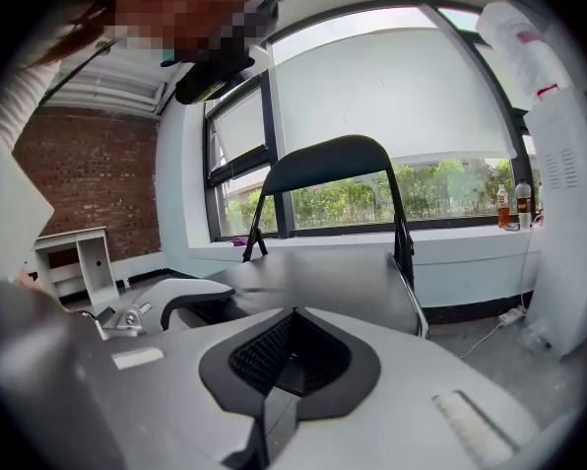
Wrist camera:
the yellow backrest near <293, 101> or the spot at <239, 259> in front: Not in the image
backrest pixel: <329, 155>
